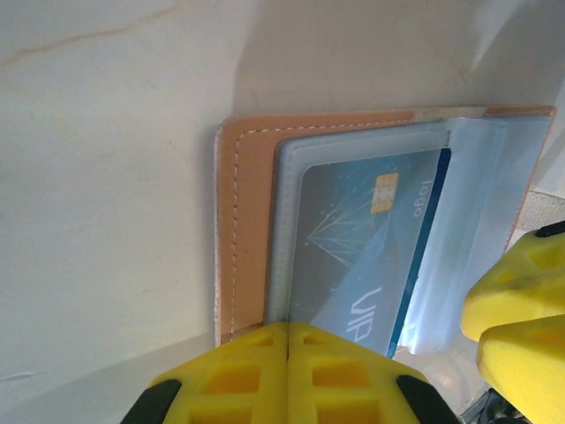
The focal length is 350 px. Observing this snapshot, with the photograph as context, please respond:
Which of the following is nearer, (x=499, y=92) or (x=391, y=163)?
(x=391, y=163)

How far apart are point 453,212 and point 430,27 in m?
0.052

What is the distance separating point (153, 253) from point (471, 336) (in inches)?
3.85

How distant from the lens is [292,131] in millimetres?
73

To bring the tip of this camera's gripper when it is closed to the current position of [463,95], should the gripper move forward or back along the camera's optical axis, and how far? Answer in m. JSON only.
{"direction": "forward", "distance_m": 0.019}

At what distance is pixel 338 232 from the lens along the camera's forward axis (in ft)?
0.281

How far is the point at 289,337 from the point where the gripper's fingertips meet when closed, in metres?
0.014

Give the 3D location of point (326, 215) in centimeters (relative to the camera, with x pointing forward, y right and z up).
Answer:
(8.2, 1.0, -0.1)

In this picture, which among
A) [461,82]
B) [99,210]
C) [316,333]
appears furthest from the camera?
[461,82]

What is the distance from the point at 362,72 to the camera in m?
0.084

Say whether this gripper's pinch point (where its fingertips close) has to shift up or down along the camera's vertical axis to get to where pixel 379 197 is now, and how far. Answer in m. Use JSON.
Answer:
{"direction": "up", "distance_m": 0.038}

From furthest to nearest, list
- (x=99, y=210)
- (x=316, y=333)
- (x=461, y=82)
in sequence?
(x=461, y=82), (x=316, y=333), (x=99, y=210)

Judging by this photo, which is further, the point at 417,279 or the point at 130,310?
the point at 417,279

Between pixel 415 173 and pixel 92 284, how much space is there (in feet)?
0.258

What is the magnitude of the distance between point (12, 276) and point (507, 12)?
0.148 meters

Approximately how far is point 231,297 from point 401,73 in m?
0.072

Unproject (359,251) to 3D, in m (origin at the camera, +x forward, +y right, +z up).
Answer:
(0.092, 0.020, -0.011)

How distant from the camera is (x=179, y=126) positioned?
0.064 m

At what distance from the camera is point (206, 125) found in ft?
0.219

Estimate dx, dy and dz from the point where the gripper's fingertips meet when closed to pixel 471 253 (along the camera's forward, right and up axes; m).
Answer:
(0.019, 0.060, 0.021)

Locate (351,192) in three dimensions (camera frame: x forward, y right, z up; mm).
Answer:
(82, 16, 5)

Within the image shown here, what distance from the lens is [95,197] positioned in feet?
0.197

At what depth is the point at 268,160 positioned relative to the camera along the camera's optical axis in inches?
2.85

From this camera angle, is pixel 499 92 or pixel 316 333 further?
pixel 499 92

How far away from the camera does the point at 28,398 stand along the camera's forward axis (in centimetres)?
6.7

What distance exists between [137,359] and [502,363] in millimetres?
88

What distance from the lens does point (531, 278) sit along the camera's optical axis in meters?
0.097
